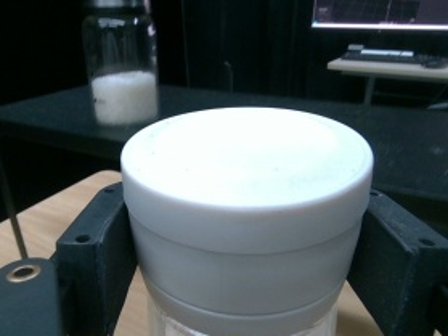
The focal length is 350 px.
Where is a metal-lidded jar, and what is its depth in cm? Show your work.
Position in the image: (121, 60)
Edge pixels: (86, 57), (155, 54)
Size in the image = √((155 − 86)² + (57 − 54)²) = 69 px
Actual size ≈ 5.3 cm
Depth = focal length × actual size ÷ size in the image = 350 × 5.3 ÷ 69 = 26.9 cm
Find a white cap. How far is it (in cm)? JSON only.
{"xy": [244, 196], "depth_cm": 6.4}
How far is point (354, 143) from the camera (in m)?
0.082
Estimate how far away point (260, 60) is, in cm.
215.4
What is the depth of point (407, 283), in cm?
7.1
